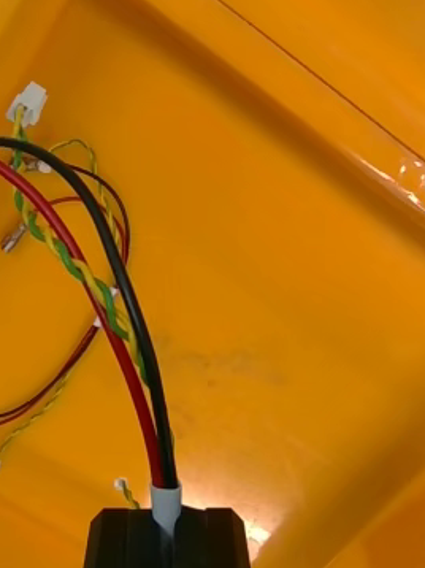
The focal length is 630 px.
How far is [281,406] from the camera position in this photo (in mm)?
353

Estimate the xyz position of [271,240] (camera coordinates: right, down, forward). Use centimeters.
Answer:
(2.9, -2.2, 31.5)

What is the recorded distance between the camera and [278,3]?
0.214 m

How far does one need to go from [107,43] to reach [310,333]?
17.8 centimetres

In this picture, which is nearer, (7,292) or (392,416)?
(7,292)

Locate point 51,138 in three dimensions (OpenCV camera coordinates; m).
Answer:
(-0.077, -0.069, 0.289)

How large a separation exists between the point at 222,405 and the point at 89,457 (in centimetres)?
8.2

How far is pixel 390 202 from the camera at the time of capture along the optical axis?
1.019 feet

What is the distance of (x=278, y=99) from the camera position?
0.740ft

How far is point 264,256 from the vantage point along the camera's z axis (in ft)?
1.043

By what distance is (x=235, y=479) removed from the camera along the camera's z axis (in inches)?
14.57

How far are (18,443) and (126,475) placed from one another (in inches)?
2.50

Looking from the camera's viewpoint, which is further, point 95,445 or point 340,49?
point 95,445

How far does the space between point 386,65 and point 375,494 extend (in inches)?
9.44

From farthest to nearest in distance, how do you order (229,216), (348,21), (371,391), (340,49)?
(371,391) > (229,216) > (348,21) > (340,49)

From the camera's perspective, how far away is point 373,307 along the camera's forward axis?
1.091ft

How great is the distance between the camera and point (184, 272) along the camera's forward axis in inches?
12.55
